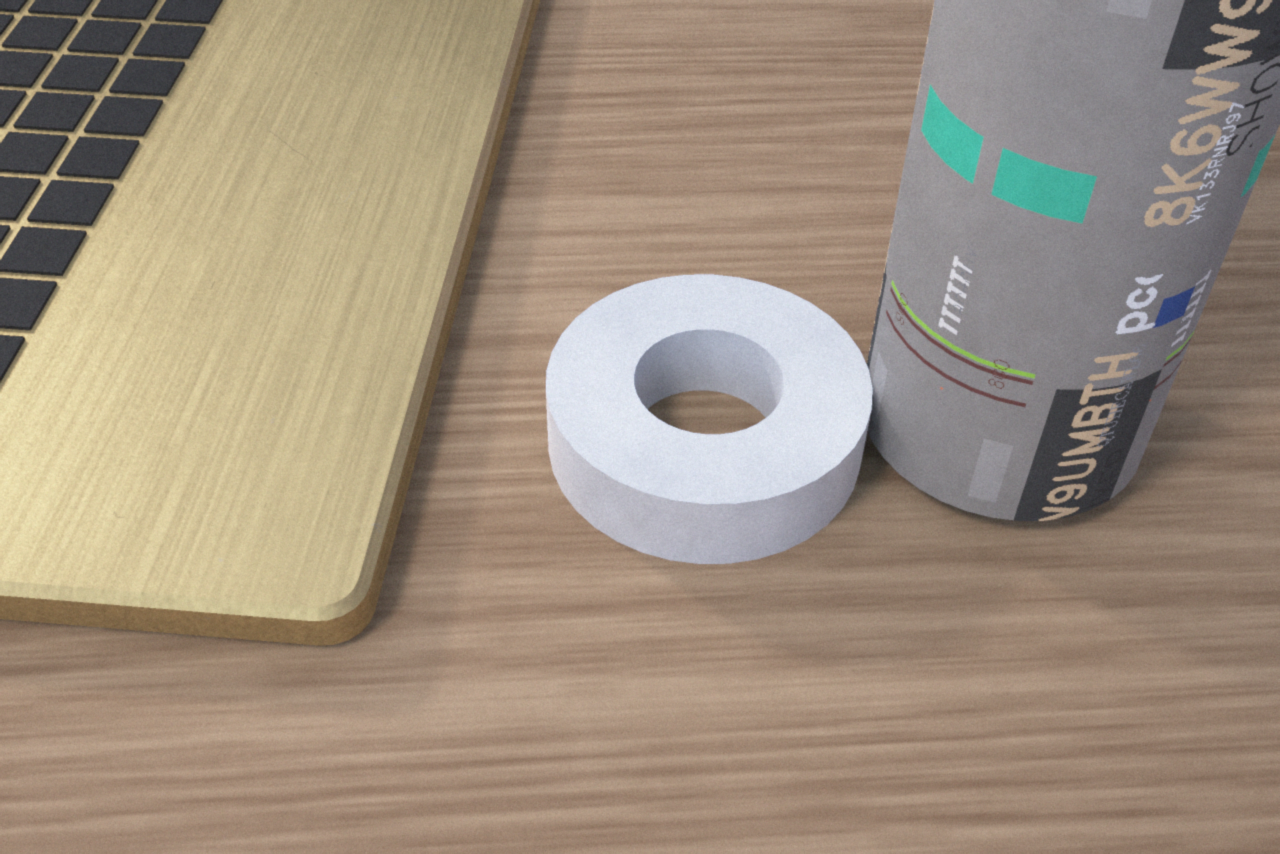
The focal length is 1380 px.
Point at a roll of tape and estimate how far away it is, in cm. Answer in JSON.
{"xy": [707, 475], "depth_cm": 27.5}
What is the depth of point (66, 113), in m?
0.369
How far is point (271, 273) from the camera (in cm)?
32.7
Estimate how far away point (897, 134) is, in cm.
39.1
